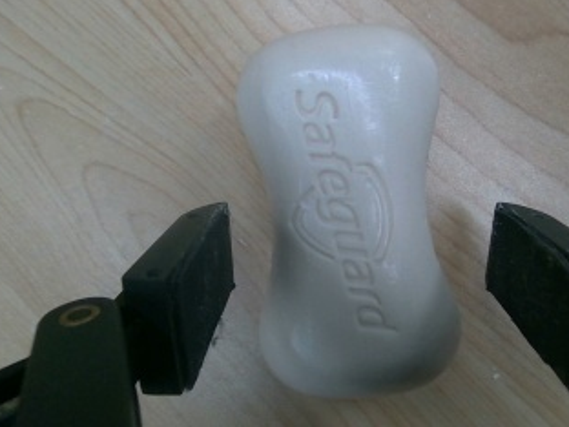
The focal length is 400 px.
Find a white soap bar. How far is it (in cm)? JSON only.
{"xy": [340, 88], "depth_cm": 7.4}
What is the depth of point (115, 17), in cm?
12.2
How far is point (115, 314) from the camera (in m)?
0.062
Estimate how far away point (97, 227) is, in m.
0.125
